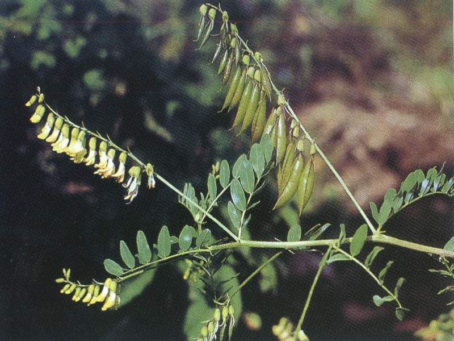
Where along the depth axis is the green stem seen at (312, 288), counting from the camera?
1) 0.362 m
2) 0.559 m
1)
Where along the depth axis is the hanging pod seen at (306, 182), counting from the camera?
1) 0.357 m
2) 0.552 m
1)
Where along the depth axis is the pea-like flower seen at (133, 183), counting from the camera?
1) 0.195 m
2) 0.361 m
2)
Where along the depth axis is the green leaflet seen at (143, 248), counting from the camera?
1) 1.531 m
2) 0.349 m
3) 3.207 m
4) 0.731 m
2)
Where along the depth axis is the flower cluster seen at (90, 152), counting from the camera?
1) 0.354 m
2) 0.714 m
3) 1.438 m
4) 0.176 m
1)
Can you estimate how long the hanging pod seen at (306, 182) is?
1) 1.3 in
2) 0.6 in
1)
